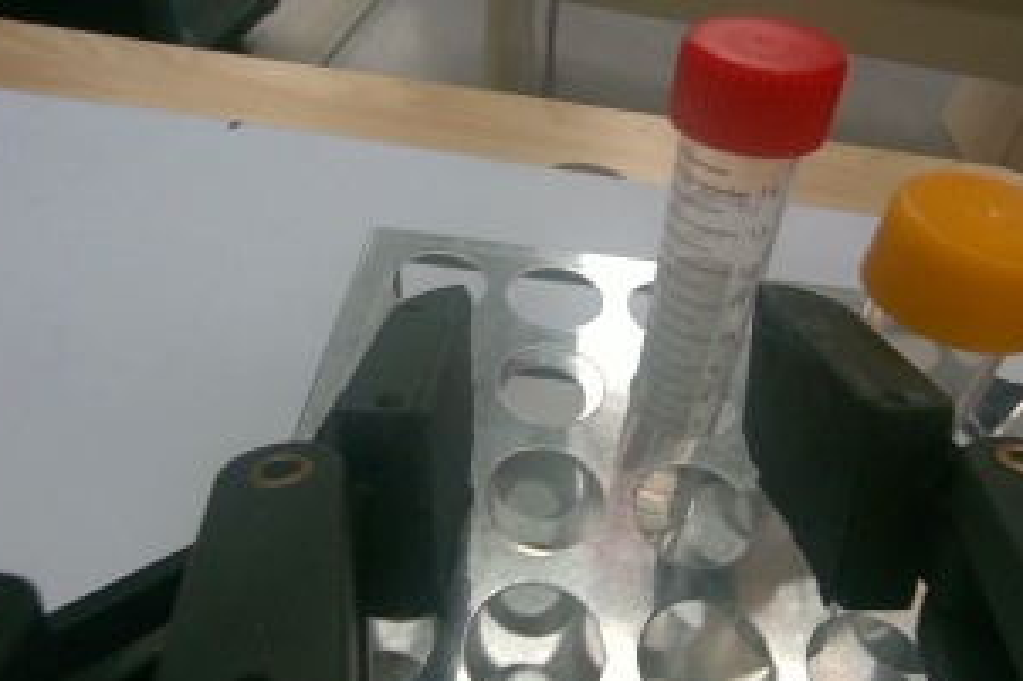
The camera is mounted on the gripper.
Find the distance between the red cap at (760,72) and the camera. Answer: It's 8.6 cm away.
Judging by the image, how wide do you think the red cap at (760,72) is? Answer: roughly 2.0 cm
